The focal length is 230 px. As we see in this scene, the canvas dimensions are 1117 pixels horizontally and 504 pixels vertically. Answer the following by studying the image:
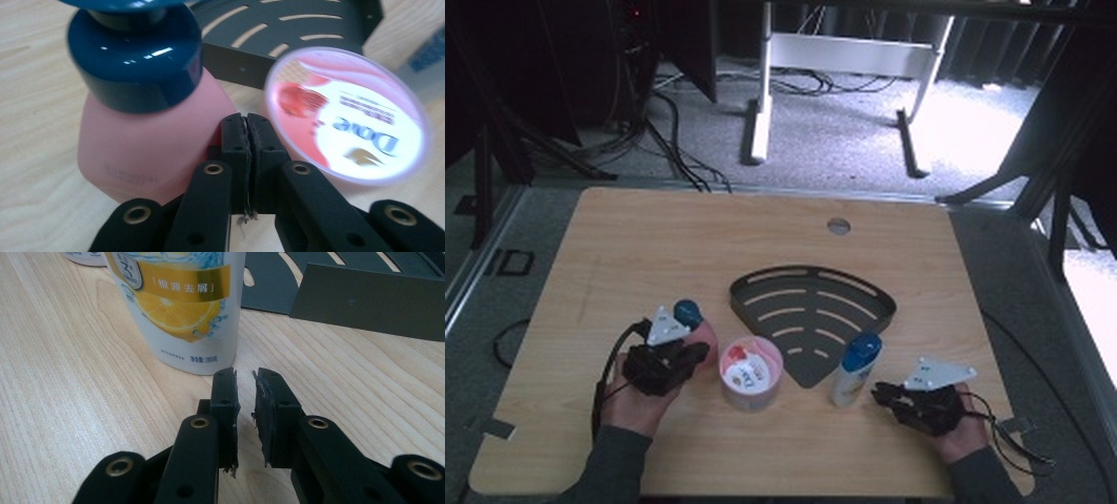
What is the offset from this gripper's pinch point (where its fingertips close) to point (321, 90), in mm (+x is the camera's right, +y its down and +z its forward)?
(51, -29, 24)

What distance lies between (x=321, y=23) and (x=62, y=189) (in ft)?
1.063

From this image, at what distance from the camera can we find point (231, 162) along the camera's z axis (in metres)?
0.079

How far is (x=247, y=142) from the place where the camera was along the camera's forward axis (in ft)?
0.289

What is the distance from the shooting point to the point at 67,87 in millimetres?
207

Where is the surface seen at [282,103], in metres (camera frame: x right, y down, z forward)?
(0.034, -0.013, 0.130)

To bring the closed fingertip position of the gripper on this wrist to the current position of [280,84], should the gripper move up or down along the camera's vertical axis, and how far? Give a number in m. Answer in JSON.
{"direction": "up", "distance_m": 0.033}

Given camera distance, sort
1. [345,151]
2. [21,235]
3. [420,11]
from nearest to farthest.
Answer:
[345,151] < [21,235] < [420,11]

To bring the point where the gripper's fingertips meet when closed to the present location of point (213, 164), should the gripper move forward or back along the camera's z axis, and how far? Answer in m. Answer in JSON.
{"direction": "back", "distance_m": 0.038}

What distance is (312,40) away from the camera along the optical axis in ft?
0.886

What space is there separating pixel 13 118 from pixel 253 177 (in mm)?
213

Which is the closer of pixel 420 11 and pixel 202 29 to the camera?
pixel 202 29

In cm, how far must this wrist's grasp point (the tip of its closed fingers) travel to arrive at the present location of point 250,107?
10.4

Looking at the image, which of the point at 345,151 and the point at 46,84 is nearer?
the point at 345,151

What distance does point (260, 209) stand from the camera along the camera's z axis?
8.2 cm

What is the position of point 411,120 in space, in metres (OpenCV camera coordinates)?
(0.110, -0.004, 0.132)

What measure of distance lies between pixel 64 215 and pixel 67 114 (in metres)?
0.085

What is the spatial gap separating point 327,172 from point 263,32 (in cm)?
20.7

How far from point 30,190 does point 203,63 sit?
6.63 inches

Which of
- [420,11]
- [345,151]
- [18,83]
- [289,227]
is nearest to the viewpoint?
[289,227]

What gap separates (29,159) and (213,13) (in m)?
0.238

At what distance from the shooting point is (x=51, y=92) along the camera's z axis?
20.3 cm

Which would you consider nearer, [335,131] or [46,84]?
[335,131]

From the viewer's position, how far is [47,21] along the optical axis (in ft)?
0.817

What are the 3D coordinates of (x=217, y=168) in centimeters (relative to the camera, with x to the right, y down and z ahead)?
(-0.2, 1.4, 7.5)

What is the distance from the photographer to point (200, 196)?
6.1cm

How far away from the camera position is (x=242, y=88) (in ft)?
0.734
